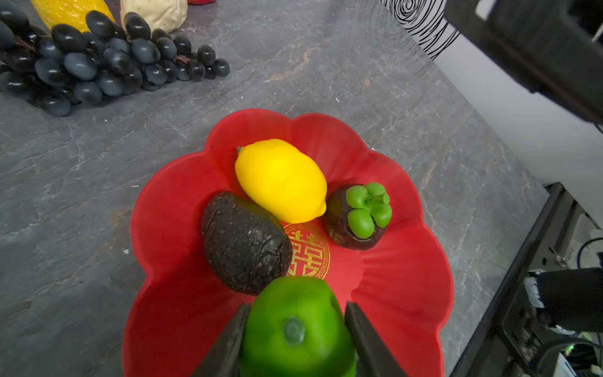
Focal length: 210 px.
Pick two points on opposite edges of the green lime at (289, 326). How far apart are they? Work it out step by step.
Actual span ≈ 3.8 cm
Opposite edges: (245, 326), (345, 326)
Apparent span = 345 - 245 = 100 px
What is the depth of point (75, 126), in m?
0.189
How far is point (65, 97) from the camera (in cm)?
17.8
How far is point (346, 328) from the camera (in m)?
0.083
